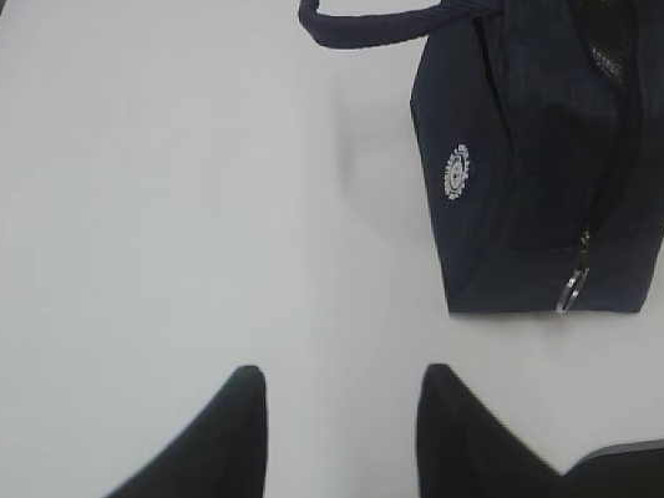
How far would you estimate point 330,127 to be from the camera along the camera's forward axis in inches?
20.57

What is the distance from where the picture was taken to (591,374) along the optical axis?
1.227ft

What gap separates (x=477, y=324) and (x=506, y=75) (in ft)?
0.57

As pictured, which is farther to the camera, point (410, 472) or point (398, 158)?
point (398, 158)

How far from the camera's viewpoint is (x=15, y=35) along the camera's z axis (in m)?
0.64

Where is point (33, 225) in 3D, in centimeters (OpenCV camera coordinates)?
(-23.4, -1.8, 48.3)

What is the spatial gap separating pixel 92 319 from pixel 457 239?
254 millimetres

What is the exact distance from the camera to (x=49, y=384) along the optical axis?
400mm

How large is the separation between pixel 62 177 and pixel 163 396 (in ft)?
0.75

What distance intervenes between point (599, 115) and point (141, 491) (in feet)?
0.86

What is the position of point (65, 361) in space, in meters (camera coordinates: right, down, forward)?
(-0.177, 0.075, 0.409)

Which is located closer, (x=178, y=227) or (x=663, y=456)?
(x=663, y=456)

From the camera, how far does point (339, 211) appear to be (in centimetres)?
46.6

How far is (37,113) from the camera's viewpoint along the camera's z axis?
56.5 centimetres

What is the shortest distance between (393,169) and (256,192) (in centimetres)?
11.0

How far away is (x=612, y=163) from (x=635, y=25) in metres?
0.07

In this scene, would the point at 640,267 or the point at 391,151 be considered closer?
the point at 640,267

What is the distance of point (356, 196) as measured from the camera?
474 mm

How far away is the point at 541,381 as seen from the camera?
0.37m

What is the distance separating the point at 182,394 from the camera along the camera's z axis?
1.273 ft

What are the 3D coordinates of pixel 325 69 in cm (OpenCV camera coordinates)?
(-0.6, -16.7, 56.9)
